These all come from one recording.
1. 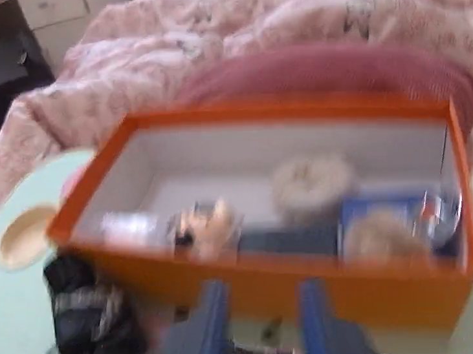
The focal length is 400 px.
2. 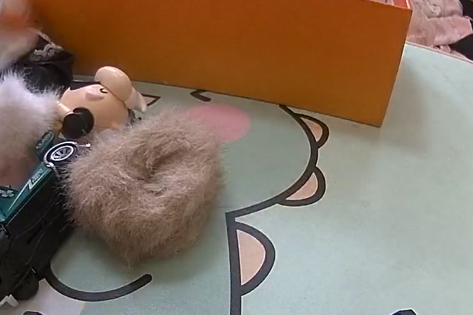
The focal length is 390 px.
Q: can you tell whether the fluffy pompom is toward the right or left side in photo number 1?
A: right
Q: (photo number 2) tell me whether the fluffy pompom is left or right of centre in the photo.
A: left
